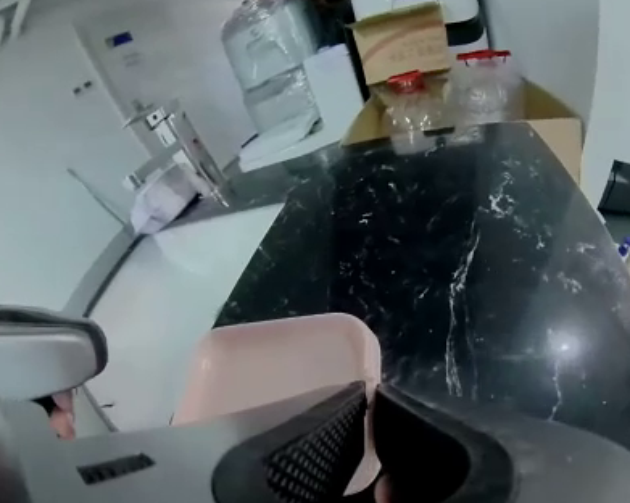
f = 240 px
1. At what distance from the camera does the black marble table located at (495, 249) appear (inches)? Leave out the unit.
5.0
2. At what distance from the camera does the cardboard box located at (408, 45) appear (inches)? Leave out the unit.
25.3
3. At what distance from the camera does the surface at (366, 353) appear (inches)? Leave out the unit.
4.7
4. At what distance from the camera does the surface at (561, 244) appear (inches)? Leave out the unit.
4.1
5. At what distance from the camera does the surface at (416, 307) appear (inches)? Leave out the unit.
5.1
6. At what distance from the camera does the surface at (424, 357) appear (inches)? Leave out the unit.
4.2
